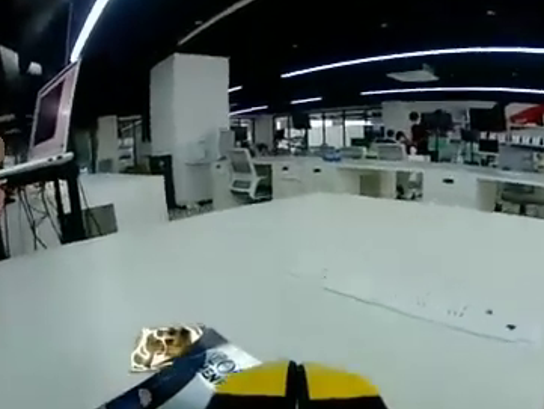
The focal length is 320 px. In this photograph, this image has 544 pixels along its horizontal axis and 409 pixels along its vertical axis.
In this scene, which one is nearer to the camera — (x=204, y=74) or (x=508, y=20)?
(x=508, y=20)

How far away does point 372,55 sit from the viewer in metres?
4.293

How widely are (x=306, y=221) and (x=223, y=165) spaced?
320.7 cm

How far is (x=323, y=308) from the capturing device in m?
0.296

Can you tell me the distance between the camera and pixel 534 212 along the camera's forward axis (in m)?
2.364

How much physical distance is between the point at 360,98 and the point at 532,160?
2.816 m

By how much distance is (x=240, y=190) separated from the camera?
11.535 feet

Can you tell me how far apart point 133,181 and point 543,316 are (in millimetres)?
2121

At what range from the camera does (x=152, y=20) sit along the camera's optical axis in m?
3.331

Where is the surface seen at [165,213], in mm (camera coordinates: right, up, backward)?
(-734, -55, -2092)

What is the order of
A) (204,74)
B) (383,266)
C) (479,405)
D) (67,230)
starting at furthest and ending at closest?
(204,74)
(67,230)
(383,266)
(479,405)

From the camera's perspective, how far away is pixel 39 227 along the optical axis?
1.485 meters

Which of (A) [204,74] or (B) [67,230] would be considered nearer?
(B) [67,230]

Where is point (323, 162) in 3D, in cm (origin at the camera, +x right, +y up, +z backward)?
(44.9, 37.6, -276.7)

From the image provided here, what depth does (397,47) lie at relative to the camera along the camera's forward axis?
406.4cm

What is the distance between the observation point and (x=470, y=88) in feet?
14.088

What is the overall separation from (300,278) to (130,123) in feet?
17.899

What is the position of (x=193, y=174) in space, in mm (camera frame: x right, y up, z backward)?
(-1108, 432, -4382)

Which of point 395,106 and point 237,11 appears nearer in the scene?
point 237,11

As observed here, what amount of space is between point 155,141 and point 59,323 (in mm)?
4763

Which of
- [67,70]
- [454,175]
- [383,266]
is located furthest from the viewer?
[454,175]

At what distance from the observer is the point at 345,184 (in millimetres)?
2688

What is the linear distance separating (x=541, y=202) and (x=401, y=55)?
116.84 inches
